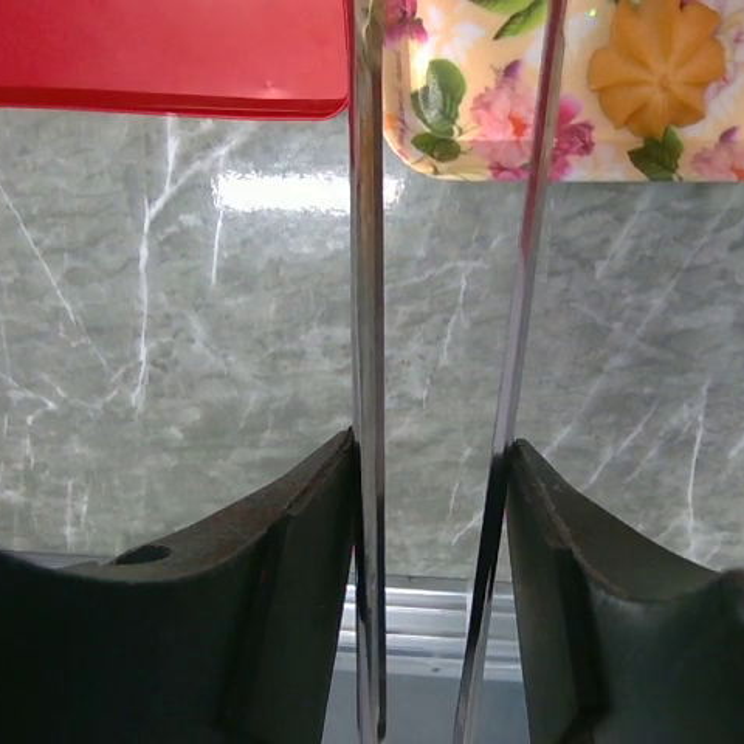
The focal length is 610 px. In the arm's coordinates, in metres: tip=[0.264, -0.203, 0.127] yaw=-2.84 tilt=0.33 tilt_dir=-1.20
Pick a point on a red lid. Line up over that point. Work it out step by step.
Red lid: pixel (203, 58)
Where the gripper would land: (454, 268)
Error right in the image ≈ -0.088 m
Error up in the image ≈ 0.078 m
Image right, in the arm's axes = (cos(yaw), sin(yaw)) = (cos(-2.84), sin(-2.84)) = (-0.955, -0.297)
Image up, in the arm's axes = (-sin(yaw), cos(yaw)) = (0.297, -0.955)
Move = error right × image right + error up × image up = -0.088 × (-0.955, -0.297) + 0.078 × (0.297, -0.955) = (0.107, -0.048) m
New position = tip + move = (0.264, -0.203) + (0.107, -0.048) = (0.371, -0.251) m
Distance to move = √(0.107² + (-0.048)²) = 0.117 m
Lined up to begin with (within 0.02 m)? 0.117 ≥ 0.02, so no
